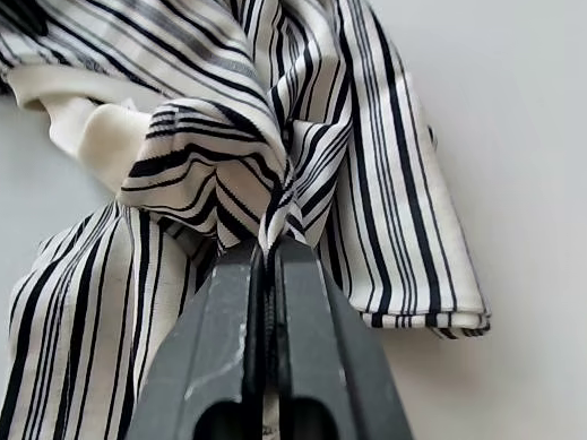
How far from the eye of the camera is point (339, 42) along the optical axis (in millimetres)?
171

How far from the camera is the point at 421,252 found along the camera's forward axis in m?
0.124

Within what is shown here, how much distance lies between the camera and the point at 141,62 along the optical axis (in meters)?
0.162

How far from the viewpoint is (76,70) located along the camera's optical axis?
0.159 m

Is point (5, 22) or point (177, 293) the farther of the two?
point (5, 22)

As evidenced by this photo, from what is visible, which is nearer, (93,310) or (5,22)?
(93,310)

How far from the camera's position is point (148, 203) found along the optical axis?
117 millimetres

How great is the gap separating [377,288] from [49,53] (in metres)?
0.189

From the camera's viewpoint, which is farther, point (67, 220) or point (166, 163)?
point (67, 220)

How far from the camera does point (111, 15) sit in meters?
0.173

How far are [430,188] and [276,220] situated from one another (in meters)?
0.068

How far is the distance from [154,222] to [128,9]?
12.0cm

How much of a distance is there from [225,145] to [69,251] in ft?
0.291

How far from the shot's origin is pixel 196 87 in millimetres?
152

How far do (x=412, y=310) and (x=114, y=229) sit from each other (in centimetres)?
11.5

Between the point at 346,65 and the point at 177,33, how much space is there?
81 mm

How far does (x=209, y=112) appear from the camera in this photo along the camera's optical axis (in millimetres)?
107

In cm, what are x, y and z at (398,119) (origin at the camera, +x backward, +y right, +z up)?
(-15.0, 4.5, 4.3)

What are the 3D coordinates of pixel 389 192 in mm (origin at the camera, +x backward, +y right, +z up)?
(-139, 38, 11)

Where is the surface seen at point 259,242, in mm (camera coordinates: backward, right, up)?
(-93, -9, -6)

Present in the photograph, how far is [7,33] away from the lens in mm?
174
